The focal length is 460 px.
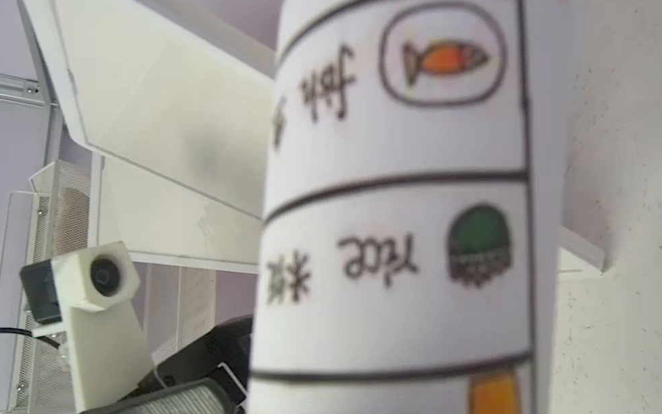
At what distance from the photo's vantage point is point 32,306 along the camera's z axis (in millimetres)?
243

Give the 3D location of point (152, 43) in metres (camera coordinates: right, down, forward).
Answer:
(-0.070, -0.059, 0.196)

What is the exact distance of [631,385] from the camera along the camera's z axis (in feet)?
0.763

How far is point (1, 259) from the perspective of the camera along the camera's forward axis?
2.470ft

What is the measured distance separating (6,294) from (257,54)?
74.7 centimetres

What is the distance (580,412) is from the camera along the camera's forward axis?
26.0 cm

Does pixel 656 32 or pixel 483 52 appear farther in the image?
pixel 656 32

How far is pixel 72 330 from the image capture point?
0.228m

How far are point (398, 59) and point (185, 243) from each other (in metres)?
0.545

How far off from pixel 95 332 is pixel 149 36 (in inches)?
5.37

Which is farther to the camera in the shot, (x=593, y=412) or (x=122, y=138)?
(x=122, y=138)

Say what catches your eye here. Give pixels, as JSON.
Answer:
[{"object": "sheet", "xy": [395, 284]}]

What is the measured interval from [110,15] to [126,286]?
128 mm

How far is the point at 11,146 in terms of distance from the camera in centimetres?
81.6

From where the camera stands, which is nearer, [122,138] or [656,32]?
[656,32]

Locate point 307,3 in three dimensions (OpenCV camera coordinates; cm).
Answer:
(-0.3, -2.5, 6.5)

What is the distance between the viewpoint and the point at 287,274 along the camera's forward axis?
0.058m

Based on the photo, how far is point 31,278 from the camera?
24.4 cm
